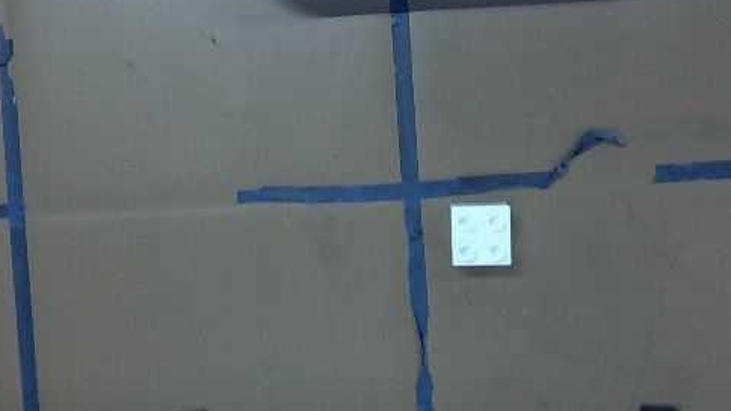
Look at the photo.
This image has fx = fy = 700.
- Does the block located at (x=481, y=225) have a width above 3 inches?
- no
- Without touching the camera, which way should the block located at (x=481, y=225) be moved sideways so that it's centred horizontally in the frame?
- left
